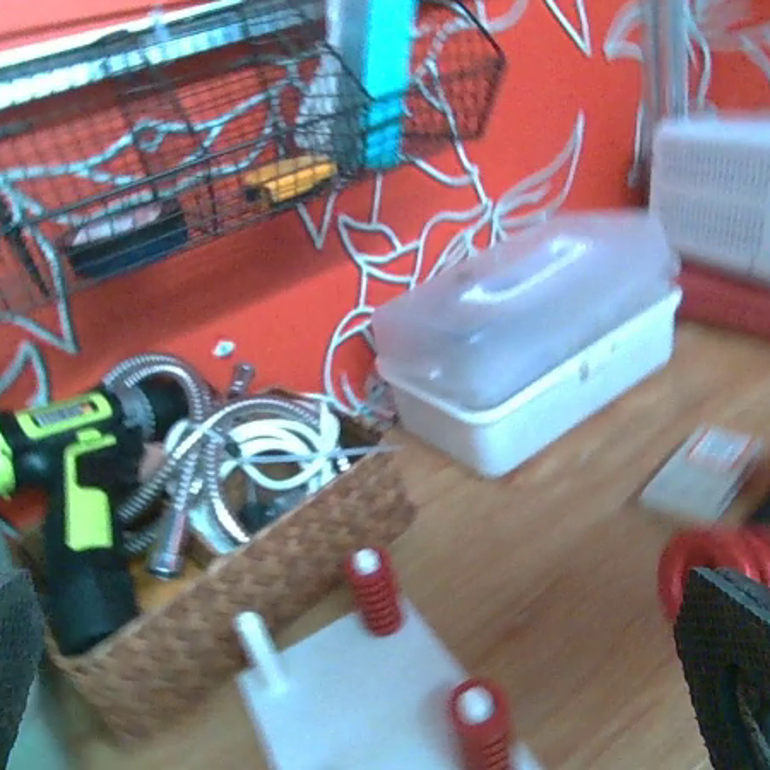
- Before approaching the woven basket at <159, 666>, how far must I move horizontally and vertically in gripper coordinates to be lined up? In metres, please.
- 0.122 m to the left; 0.271 m down
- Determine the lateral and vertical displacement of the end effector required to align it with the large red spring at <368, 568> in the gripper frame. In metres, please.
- 0.007 m to the right; 0.221 m down
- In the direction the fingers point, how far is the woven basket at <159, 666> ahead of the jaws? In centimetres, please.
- about 21.6 cm
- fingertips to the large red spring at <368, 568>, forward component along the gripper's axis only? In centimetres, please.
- about 24.9 cm
